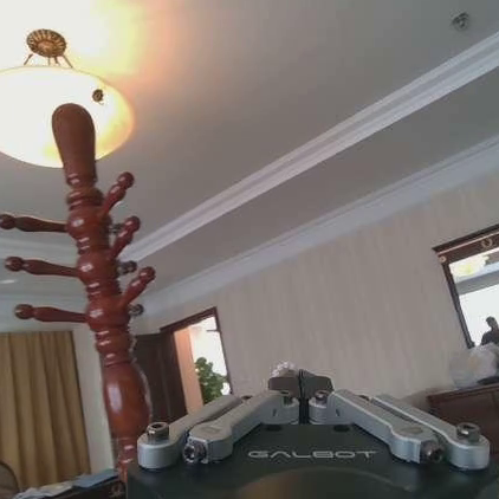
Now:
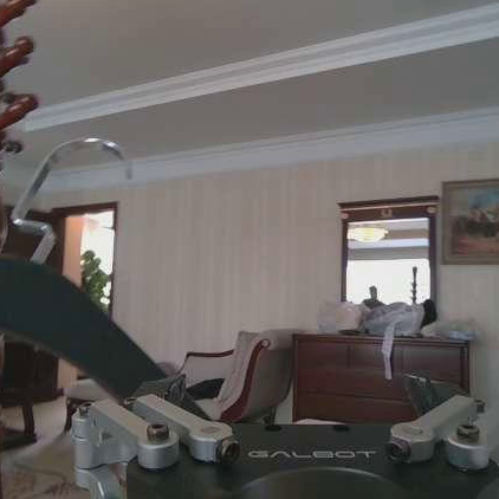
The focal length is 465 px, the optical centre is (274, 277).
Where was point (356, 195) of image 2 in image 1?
[449, 235]
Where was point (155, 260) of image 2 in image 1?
[265, 352]
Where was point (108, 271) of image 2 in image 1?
[222, 372]
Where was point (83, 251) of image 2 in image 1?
[195, 359]
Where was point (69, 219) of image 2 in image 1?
[176, 334]
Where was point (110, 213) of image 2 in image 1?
[212, 318]
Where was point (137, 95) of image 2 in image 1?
[212, 206]
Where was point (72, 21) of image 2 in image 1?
[145, 165]
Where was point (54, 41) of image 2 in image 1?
[134, 186]
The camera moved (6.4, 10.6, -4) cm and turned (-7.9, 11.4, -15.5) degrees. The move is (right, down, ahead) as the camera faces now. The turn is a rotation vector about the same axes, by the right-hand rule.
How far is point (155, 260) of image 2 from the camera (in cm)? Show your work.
Same point in image 1: (265, 352)
Lens distortion: small
With the camera's turn undone = (265, 352) rotated by (7.9, -11.4, 15.5) degrees = (161, 271)
Parallax in y = 271 − 260 = 11 px
Pixels from centre = 271 − 277 = -6 px
Depth = (focal length × move down − pixels from centre × move ahead) ÷ parallax = (465 × 10.6 − (-6) × (-4)) ÷ 11 = (4929 − 24) ÷ 11 = 4905 ÷ 11 = 445.9 cm
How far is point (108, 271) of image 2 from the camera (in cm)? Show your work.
Same point in image 1: (222, 372)
Lens distortion: small
With the camera's turn undone = (222, 372) rotated by (7.9, -11.4, 15.5) degrees = (112, 280)
Parallax in y = 280 − 271 = 9 px, too small to triangulate
Estimated depth ≈ 481.0 cm
